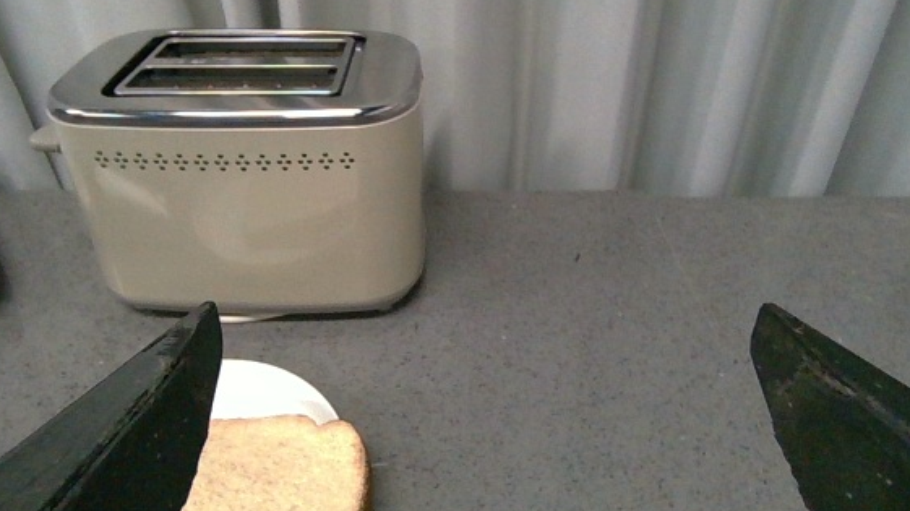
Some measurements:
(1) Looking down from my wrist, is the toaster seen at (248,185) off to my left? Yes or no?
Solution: yes
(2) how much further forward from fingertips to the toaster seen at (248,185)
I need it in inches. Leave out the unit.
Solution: 11.4
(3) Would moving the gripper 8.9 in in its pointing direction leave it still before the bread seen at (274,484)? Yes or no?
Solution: no
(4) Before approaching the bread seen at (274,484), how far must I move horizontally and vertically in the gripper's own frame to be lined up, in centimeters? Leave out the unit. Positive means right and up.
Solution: (-9.0, -25.9)
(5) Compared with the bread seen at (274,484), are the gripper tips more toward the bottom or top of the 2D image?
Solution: top
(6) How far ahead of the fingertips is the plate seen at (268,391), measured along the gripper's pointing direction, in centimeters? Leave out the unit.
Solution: 22.2
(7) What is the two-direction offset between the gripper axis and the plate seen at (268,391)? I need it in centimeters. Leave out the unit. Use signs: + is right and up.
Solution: (-11.0, -26.9)
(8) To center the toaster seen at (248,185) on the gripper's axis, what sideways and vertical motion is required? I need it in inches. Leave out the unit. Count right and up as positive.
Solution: (-4.8, -5.9)
